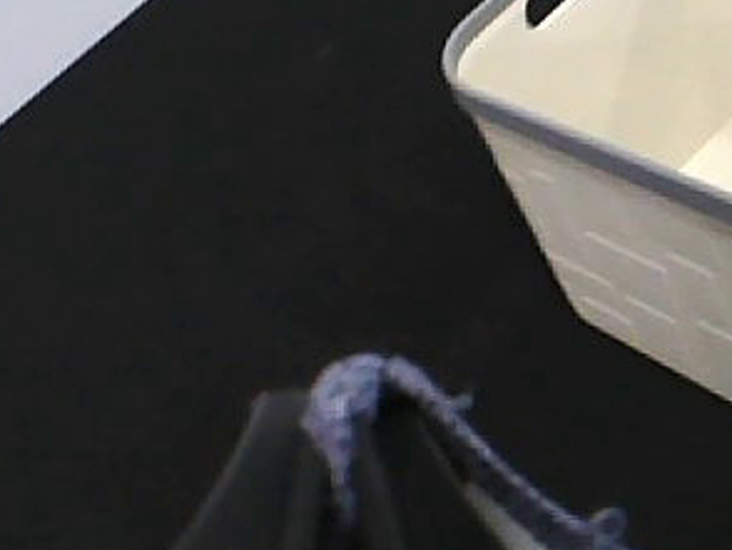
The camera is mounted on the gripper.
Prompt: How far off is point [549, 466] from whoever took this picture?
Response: Approximately 0.608 metres

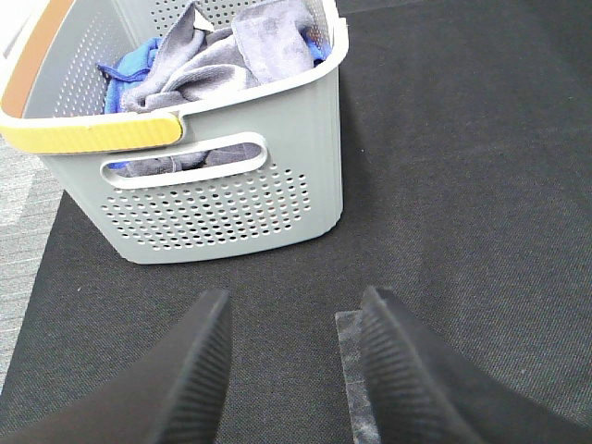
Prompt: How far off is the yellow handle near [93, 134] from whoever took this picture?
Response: Approximately 0.290 metres

